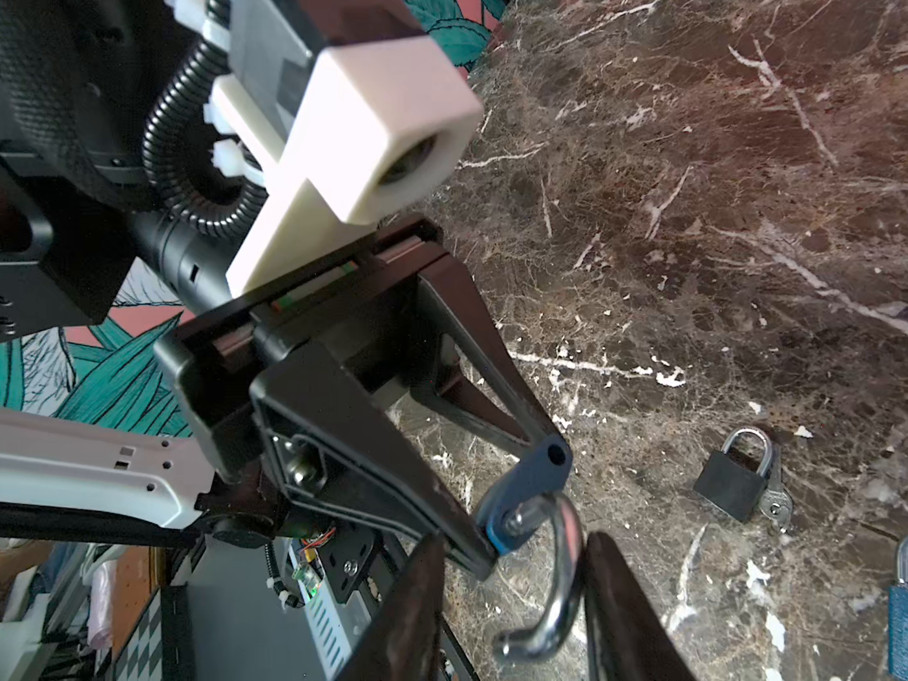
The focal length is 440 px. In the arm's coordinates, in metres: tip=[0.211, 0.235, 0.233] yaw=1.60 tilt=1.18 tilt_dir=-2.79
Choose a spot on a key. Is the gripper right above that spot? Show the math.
Key: at (773, 503)
Spot straight below the gripper: (751, 598)
Gap right in the image ≈ 0.025 m
Gap up in the image ≈ 0.042 m
Image right, in the arm's axes = (cos(yaw), sin(yaw)) = (cos(1.60), sin(1.60)) = (-0.029, 1.000)
Image up, in the arm's axes = (-sin(yaw), cos(yaw)) = (-1.000, -0.029)
Move = gap right × image right + gap up × image up = 0.025 × (-0.029, 1.000) + 0.042 × (-1.000, -0.029) = (-0.043, 0.024) m
New position = tip + move = (0.211, 0.235) + (-0.043, 0.024) = (0.168, 0.259) m
Distance to move = √((-0.043)² + 0.024²) = 0.049 m
Lined up (within 0.02 m)? 0.049 ≥ 0.02, so no
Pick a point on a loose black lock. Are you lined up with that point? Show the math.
Loose black lock: at (732, 484)
Spot straight below the gripper: (751, 598)
Gap right in the image ≈ 0.009 m, ignoring height (the point only appears left of the landing spot because of the viewpoint)
Gap up in the image ≈ 0.053 m
Image right, in the arm's axes = (cos(yaw), sin(yaw)) = (cos(1.60), sin(1.60)) = (-0.029, 1.000)
Image up, in the arm's axes = (-sin(yaw), cos(yaw)) = (-1.000, -0.029)
Move = gap right × image right + gap up × image up = 0.009 × (-0.029, 1.000) + 0.053 × (-1.000, -0.029) = (-0.053, 0.007) m
New position = tip + move = (0.211, 0.235) + (-0.053, 0.007) = (0.158, 0.242) m
Distance to move = √((-0.053)² + 0.007²) = 0.053 m
Lined up (within 0.02 m)? 0.053 ≥ 0.02, so no
